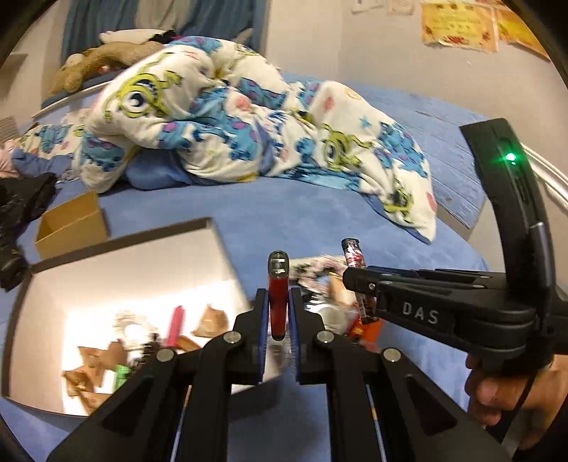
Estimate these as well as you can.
Straight-line distance, the surface at x=302, y=353 to the surface at x=125, y=237: 10in.
The real-world distance between the surface at x=327, y=123 and the surface at x=450, y=287 is approximately 28in.
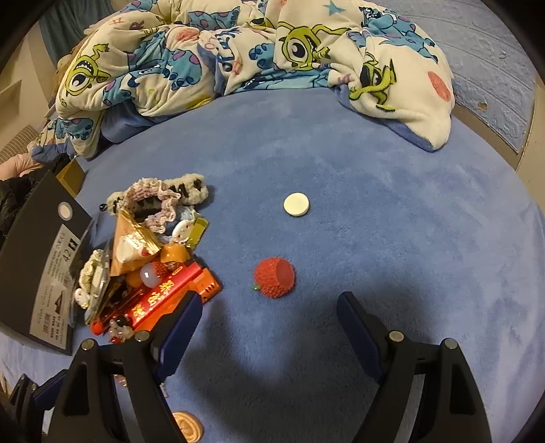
Straight-line distance, the surface at x=386, y=222 to the surface at x=348, y=270: 2in.
The real-world distance between the surface at x=347, y=97 and the surface at x=270, y=103 is approximately 6in.
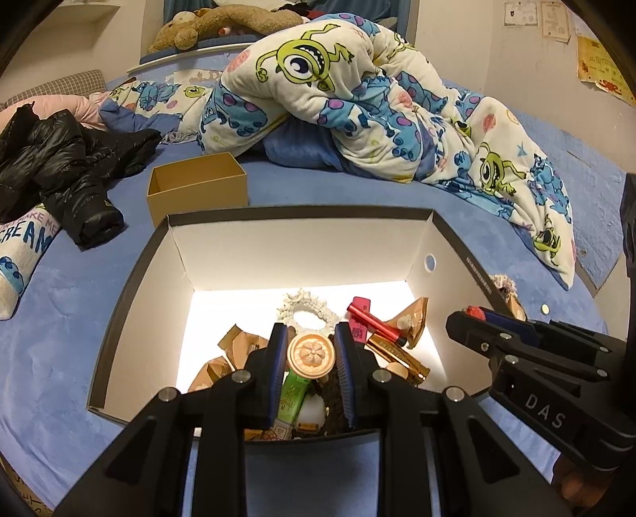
Straight-line distance, the surface at x=296, y=405 to the surface at x=396, y=223: 8in.
The real-world distance between the surface at x=416, y=381 and the surface at x=489, y=240 is approximately 16in.
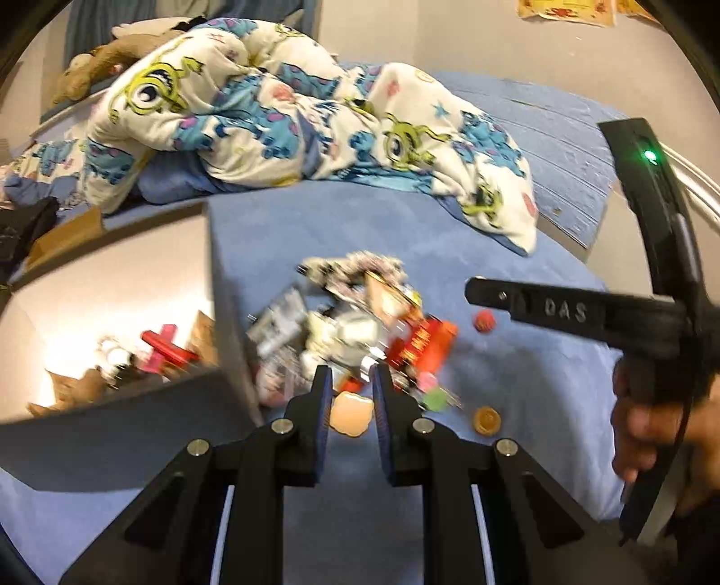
Straight-line distance, the surface at x=221, y=209 to the surface at x=544, y=159: 33in.
The real-world distance between the surface at x=558, y=189 and the surface at x=455, y=114 is approximately 14in.
